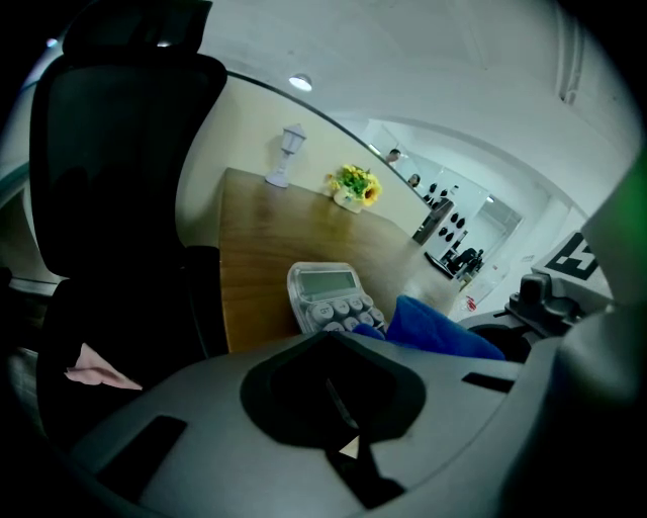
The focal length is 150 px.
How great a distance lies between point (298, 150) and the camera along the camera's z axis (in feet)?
1.488

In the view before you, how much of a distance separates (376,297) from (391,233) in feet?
1.717

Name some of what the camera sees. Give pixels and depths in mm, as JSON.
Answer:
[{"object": "small white lantern-shaped ornament", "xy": [292, 139], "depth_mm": 357}]

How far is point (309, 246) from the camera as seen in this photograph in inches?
10.01

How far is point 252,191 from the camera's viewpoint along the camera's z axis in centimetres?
32.3

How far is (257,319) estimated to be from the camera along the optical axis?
0.399 feet

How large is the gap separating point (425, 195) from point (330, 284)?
437.9cm

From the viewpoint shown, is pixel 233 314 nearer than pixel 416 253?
Yes

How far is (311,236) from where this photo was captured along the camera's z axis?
0.285 meters

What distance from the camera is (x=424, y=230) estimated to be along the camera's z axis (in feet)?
5.538

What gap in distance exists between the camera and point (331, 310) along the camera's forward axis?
0.138 metres

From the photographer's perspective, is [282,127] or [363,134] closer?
[282,127]

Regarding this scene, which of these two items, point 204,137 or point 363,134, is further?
point 363,134

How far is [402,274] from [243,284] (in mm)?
346

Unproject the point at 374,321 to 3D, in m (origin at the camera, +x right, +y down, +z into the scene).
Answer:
(0.051, 0.067, 0.149)

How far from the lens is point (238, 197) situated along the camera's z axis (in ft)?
0.889

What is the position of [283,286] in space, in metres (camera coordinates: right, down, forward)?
(-0.047, 0.033, 0.164)

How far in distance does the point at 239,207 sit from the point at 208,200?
0.295 metres
